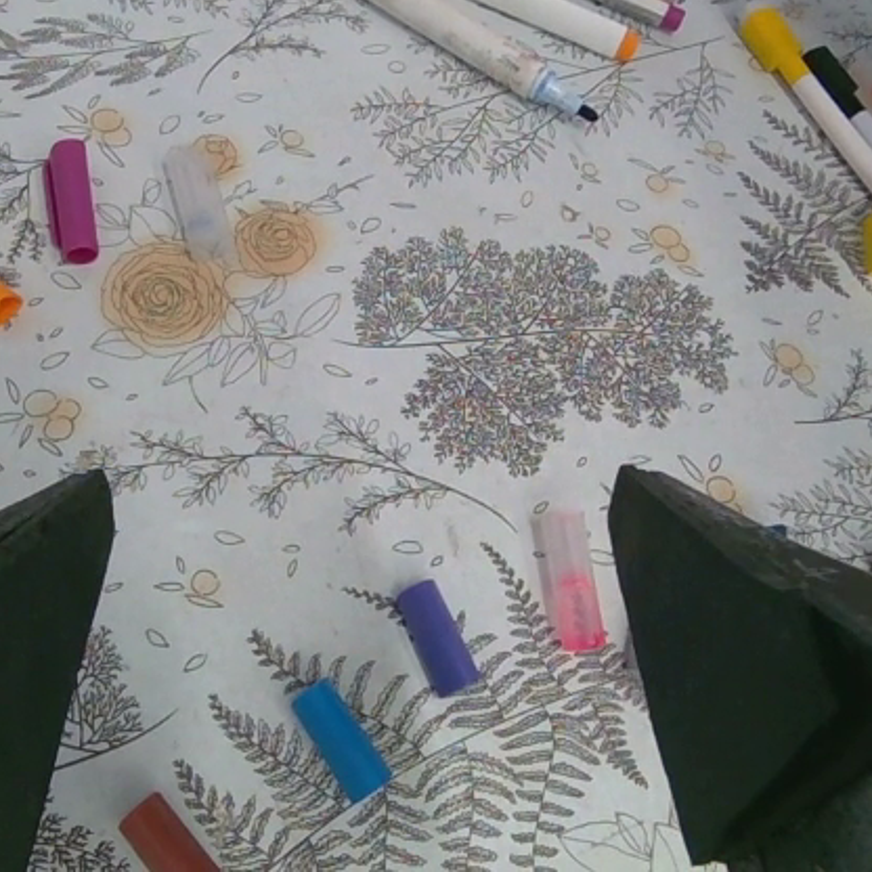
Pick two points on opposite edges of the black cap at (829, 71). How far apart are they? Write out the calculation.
Real size: about 3.3 cm
Edge pixels: (811, 48), (860, 111)
Size in pixels = sqrt((860 - 811)^2 + (111 - 48)^2) = 80 px
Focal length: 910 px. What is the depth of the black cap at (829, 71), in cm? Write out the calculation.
Depth = focal length * real size / size in pixels = 910 * 3.3 / 80 = 37.5 cm
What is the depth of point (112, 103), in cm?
31.5
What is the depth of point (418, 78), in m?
0.342
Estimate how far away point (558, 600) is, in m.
0.256
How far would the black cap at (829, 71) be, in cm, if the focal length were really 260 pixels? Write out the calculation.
Depth = focal length * real size / size in pixels = 260 * 3.3 / 80 = 10.7 cm
